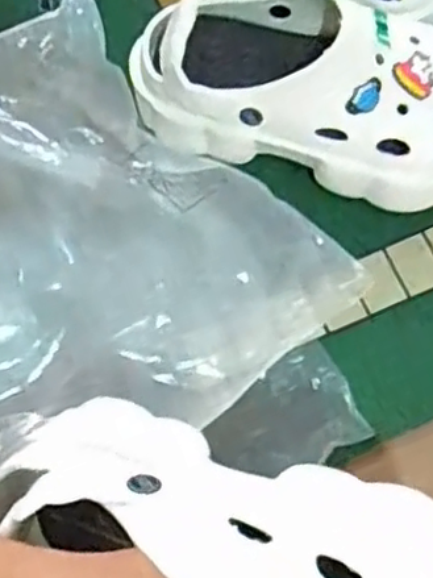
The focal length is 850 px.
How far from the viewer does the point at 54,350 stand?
53.8cm

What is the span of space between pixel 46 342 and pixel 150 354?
0.226 ft

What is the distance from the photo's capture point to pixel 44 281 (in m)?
0.55

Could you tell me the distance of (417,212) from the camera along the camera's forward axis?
59.1cm

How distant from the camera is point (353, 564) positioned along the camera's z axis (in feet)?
1.19

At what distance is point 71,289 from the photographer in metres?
0.54

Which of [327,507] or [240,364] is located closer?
[327,507]

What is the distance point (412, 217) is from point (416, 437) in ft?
0.49

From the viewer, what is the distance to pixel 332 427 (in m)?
0.55

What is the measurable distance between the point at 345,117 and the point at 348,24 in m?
0.06

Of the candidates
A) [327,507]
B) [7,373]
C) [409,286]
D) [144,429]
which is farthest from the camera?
[409,286]

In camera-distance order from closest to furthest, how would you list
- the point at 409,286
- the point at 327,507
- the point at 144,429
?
the point at 327,507
the point at 144,429
the point at 409,286

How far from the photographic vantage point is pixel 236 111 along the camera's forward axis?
0.54 metres

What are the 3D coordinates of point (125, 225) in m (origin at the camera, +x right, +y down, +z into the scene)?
(-0.059, -0.041, 0.549)

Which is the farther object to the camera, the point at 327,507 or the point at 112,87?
the point at 112,87

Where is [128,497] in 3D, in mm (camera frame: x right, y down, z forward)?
(-39, 91, 376)

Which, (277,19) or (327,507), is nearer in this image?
(327,507)

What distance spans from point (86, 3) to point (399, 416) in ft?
1.15

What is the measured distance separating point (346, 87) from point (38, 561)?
33.5 cm

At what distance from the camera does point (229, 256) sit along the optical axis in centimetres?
55.3

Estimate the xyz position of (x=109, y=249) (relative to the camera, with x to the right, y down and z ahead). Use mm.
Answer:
(-69, -26, 548)

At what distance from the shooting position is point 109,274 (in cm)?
54.6

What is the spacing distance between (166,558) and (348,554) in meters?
0.08
